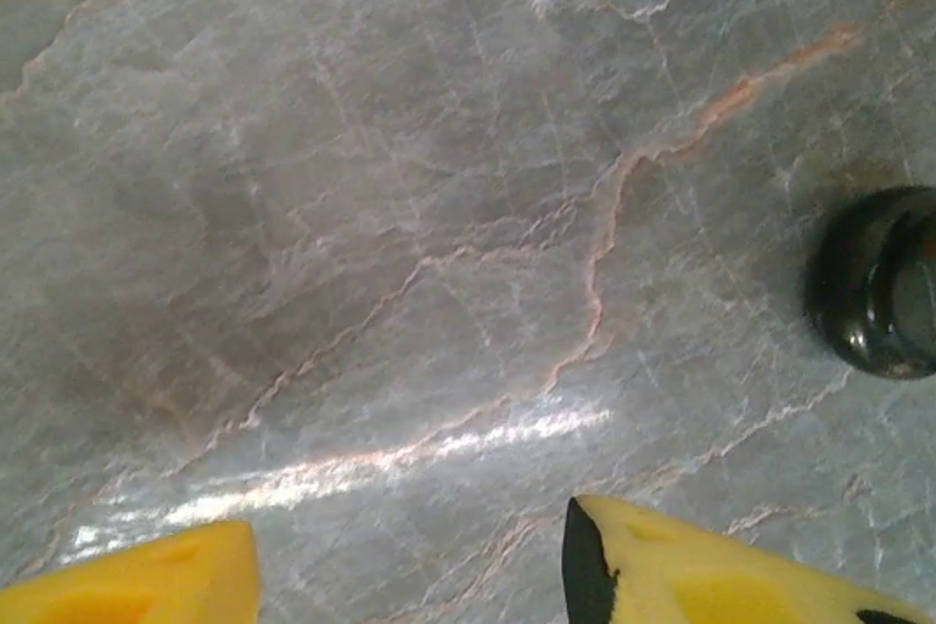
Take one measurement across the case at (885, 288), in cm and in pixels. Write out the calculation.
True size ≈ 4.7 cm
Edge pixels: (885, 189), (885, 376)
Size in pixels = 376 - 189 = 187 px
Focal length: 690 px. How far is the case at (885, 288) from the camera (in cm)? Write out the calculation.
Distance from the camera = focal length · true size / size in pixels = 690 · 4.7 / 187 = 17.3 cm
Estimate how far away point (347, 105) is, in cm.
13.9
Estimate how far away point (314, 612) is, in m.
0.15
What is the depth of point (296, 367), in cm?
14.3
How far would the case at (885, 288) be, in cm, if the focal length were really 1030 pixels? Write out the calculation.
Distance from the camera = focal length · true size / size in pixels = 1030 · 4.7 / 187 = 25.9 cm
